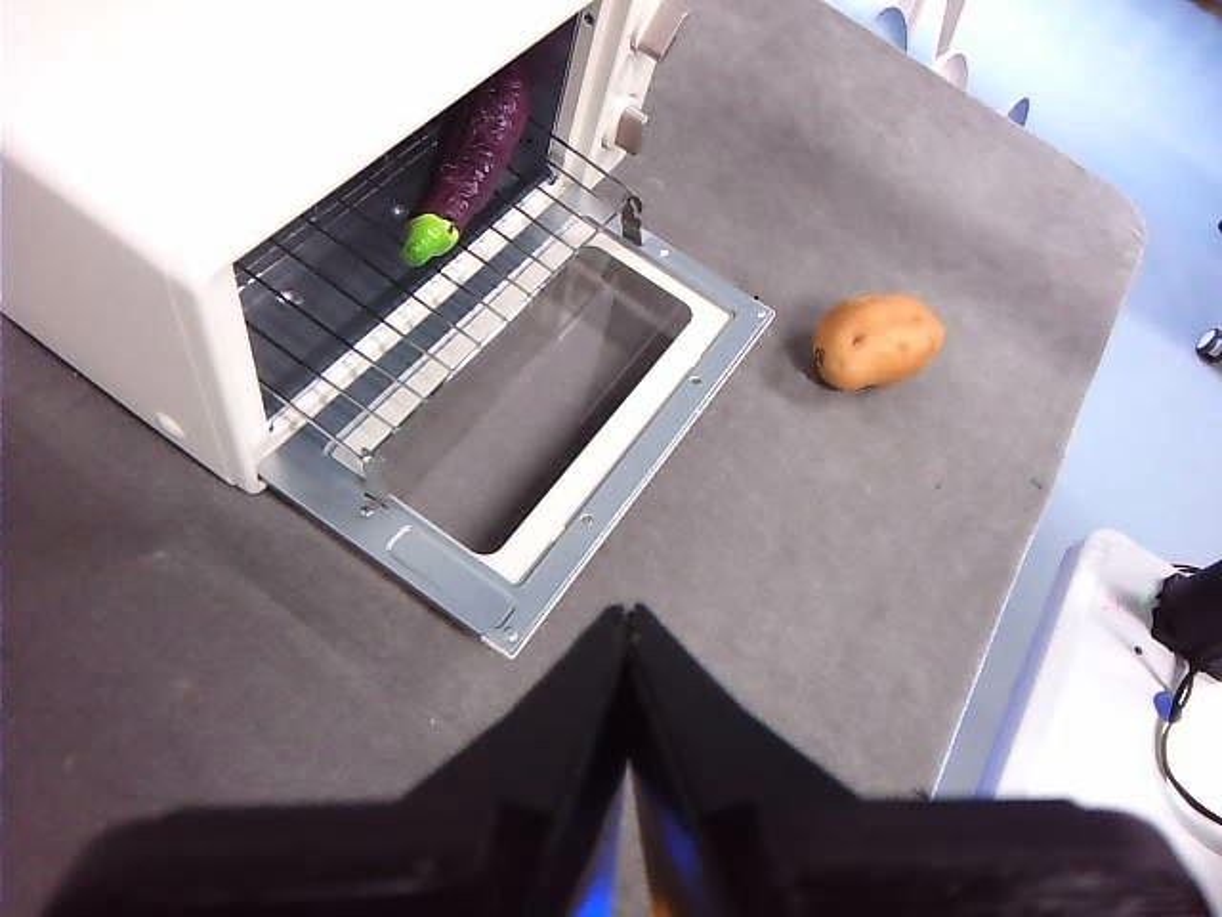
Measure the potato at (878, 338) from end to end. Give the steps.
Actual size ≈ 9.0 cm
Opposite edges: (814, 349), (944, 327)
Size in pixels = √((944 − 814)² + (349 − 327)²) = 132 px
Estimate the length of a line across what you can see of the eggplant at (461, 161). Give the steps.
Actual size ≈ 3.7 cm
Opposite edges: (440, 152), (499, 179)
Size in pixels = √((499 − 440)² + (179 − 152)²) = 65 px
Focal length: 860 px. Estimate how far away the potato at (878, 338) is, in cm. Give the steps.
Depth = focal length × actual size ÷ size in pixels = 860 × 9.0 ÷ 132 = 58.6 cm
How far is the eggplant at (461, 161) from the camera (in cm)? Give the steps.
Depth = focal length × actual size ÷ size in pixels = 860 × 3.7 ÷ 65 = 49.0 cm
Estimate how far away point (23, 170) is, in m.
0.31
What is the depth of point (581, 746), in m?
0.09
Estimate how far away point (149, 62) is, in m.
0.34
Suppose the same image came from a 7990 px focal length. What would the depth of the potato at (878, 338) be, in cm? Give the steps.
Depth = focal length × actual size ÷ size in pixels = 7990 × 9.0 ÷ 132 = 544.8 cm
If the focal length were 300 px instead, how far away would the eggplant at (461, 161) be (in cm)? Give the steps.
Depth = focal length × actual size ÷ size in pixels = 300 × 3.7 ÷ 65 = 17.1 cm
